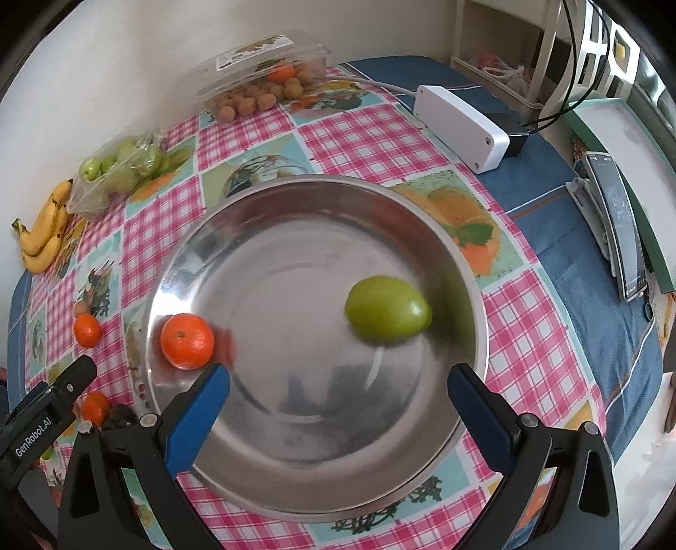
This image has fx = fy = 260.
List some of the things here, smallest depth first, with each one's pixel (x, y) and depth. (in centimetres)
green mango: [380, 309], 14.3 cm
metal bowl: [317, 422], 15.4 cm
white power strip: [477, 141], 18.7 cm
black power adapter: [518, 135], 18.7 cm
brown longan: [305, 78], 26.1 cm
brown longan: [226, 114], 27.2 cm
brown longan: [246, 106], 27.2 cm
brown longan: [265, 101], 27.3 cm
brown longan: [277, 90], 27.4 cm
brown longan: [294, 91], 27.4 cm

